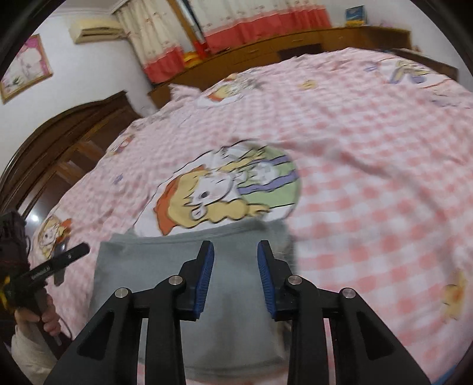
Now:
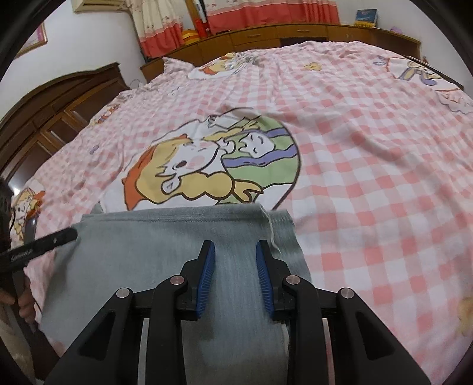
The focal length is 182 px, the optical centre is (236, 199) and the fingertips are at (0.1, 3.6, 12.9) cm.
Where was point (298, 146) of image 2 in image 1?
[298, 171]
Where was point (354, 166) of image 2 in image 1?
[343, 183]
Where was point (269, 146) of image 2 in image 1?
[275, 173]
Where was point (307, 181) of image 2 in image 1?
[305, 201]
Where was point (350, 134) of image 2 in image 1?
[340, 155]
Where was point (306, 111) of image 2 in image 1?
[303, 137]
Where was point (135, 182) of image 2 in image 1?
[166, 210]
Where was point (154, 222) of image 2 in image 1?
[185, 242]
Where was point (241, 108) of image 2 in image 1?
[249, 140]
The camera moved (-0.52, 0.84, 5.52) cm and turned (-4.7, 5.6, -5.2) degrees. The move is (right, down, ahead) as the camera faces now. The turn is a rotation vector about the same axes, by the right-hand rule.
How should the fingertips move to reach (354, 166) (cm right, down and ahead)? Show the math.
Same point in image 1: (343, 183)
Lens distortion: too large to triangulate
Depth by eye ≈ 16.5 cm
Right of the camera ≈ 12.6 cm
Down from the camera ≈ -3.5 cm
Offset = (right, down, depth) - fingertips = (12.6, -3.5, 16.5) - (0.1, 3.6, 12.9) = (12.5, -7.1, 3.6) cm
Is that point where the fingertips would close? no
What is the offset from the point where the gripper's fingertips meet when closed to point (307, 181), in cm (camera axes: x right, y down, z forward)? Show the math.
Same point in image 1: (305, 201)
Lens distortion: small
Corrected for the turn = (305, 201) rotated by (4.7, -5.6, 5.2) degrees = (286, 192)
Shift in x = 286 - 307 = -21 px
Pixels from centre = 286 - 236 = 50 px
Depth = (focal length × move right - pixels from centre × move ahead) / shift = (182 × (-0.52) - 50 × 5.52) / (-21) = (-94.64 - 276) / (-21) = -370.64 / (-21) = 17.6 cm
Right of the camera ≈ 7.2 cm
Down from the camera ≈ -1.8 cm
Offset = (right, down, depth) - fingertips = (7.2, -1.8, 17.6) - (0.1, 3.6, 12.9) = (7.1, -5.4, 4.7) cm
Is that point where the fingertips would close? no
